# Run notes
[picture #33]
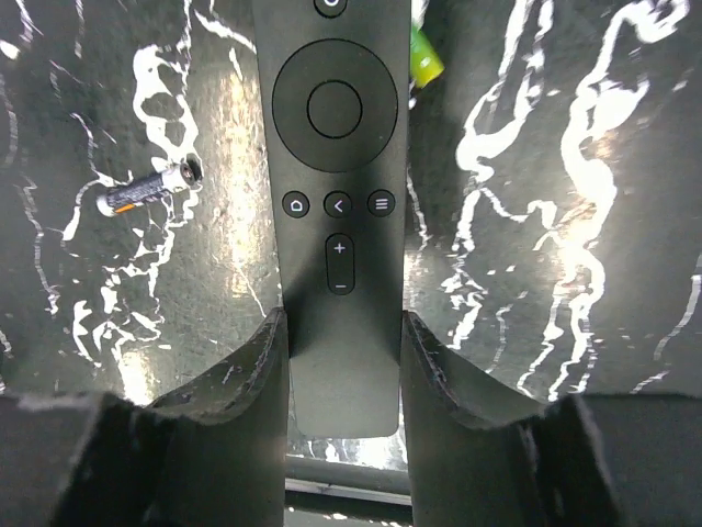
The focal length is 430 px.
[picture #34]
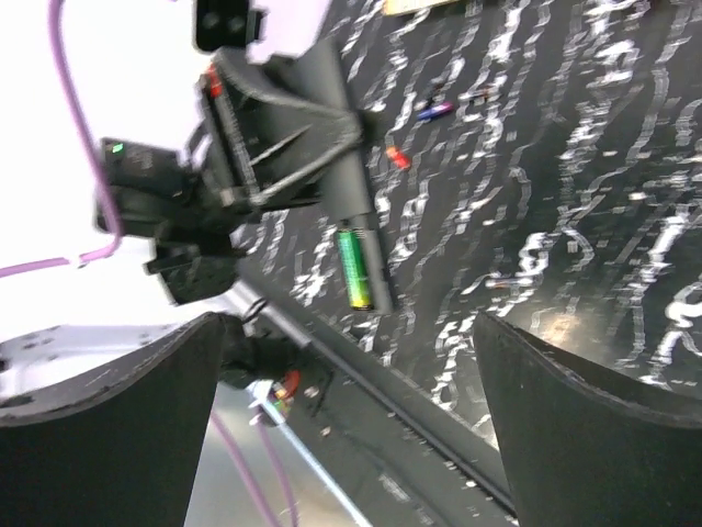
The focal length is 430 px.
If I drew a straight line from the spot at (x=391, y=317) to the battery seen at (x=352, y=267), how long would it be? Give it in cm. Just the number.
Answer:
29.1
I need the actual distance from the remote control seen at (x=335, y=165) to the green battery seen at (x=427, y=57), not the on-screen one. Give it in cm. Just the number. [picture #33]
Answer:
6.5
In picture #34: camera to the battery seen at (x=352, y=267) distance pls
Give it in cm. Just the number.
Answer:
23.9
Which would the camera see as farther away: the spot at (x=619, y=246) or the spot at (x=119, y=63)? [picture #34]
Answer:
spot at (x=119, y=63)
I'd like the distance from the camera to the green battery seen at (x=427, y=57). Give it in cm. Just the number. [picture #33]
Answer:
14.8
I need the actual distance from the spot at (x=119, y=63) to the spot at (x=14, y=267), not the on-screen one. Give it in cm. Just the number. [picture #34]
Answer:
41.1
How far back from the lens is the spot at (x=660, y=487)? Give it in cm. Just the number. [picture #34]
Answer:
6.1
